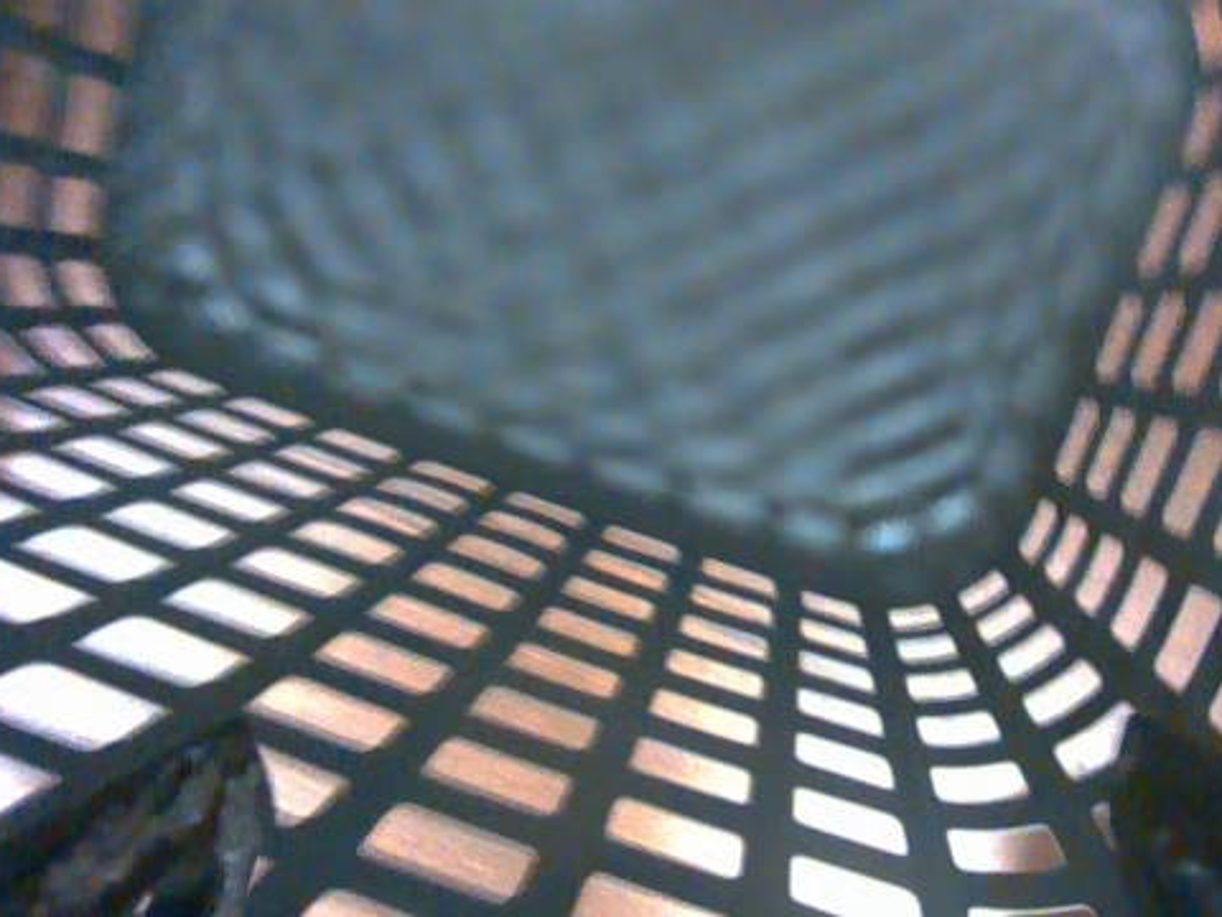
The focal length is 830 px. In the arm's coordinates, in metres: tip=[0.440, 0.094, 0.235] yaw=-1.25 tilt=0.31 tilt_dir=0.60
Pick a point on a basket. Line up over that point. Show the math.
Basket: pixel (688, 615)
Going straight down, the gripper lands at: (749, 477)
Error right in the picture ≈ -0.017 m
Error up in the picture ≈ -0.035 m
Picture right, in the arm's axes = (cos(yaw), sin(yaw)) = (cos(-1.25), sin(-1.25)) = (0.315, -0.949)
Picture up, in the arm's axes = (-sin(yaw), cos(yaw)) = (0.949, 0.315)
Move = error right × picture right + error up × picture up = -0.017 × (0.315, -0.949) + (-0.035) × (0.949, 0.315) = (-0.039, 0.005) m
Goal = tip + move = (0.440, 0.094) + (-0.039, 0.005) = (0.401, 0.099) m
Distance to move = √((-0.039)² + 0.005²) = 0.039 m
Lined up to begin with (within 0.02 m)? 0.039 ≥ 0.02, so no
